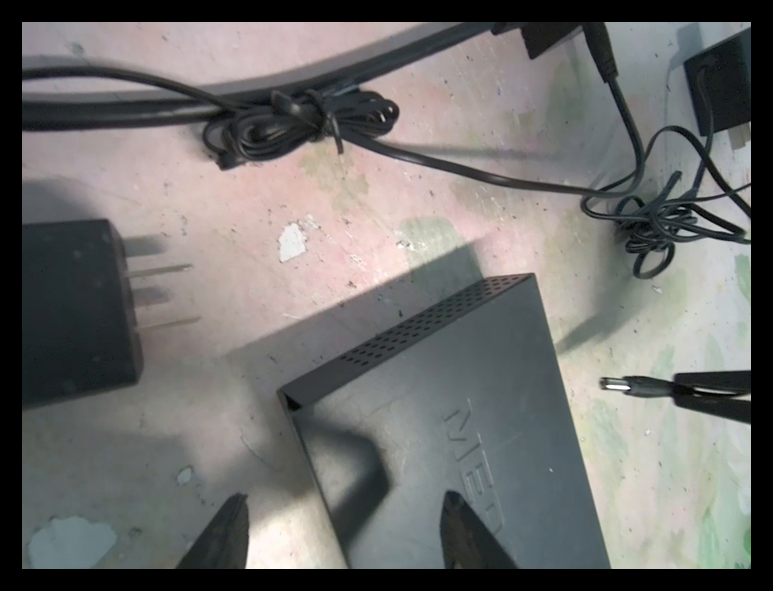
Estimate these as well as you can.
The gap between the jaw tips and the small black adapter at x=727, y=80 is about 0.325 meters.
